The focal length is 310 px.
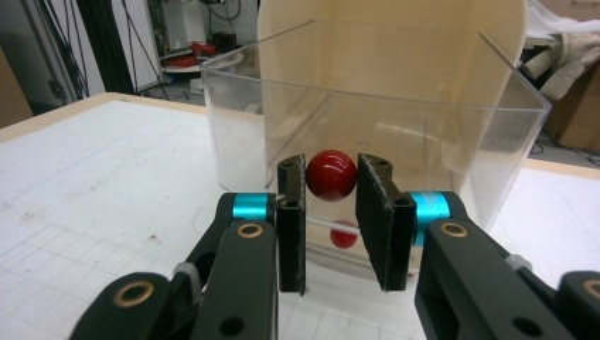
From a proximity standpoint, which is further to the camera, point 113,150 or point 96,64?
point 96,64

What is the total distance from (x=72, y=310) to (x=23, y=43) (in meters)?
2.088

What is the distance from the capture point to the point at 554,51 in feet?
4.967

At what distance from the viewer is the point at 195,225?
0.276m

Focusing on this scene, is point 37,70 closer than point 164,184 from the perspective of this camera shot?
No

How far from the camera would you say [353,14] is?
0.872 feet

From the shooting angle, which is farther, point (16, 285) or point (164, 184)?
point (164, 184)

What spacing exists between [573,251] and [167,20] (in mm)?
3039

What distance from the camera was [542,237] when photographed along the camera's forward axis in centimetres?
27.2

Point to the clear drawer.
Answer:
(395, 128)

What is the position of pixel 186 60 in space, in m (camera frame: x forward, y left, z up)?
(2.581, 0.955, 0.921)

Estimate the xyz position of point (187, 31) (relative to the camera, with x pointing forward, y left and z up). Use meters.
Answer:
(2.631, 0.963, 1.183)

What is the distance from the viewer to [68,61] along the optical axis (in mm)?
1023

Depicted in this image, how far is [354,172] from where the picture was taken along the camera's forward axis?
0.352 ft

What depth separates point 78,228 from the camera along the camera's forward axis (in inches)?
10.63

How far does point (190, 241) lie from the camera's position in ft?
0.853

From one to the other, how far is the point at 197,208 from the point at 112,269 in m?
0.086

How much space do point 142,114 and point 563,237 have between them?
1.825 feet
